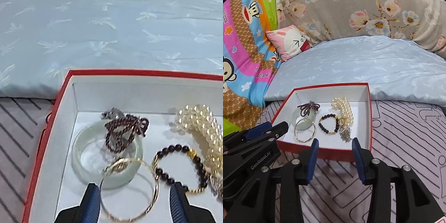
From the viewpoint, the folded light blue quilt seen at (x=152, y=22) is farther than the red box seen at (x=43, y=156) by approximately 233 mm.
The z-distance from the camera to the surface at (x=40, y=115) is 304 mm.
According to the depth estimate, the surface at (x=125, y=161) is 224 mm from the camera.
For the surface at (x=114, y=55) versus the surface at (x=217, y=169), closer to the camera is the surface at (x=217, y=169).
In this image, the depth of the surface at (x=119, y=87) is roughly 281 mm.
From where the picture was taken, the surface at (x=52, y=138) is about 215 mm away.
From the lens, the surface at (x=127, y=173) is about 221 mm away.
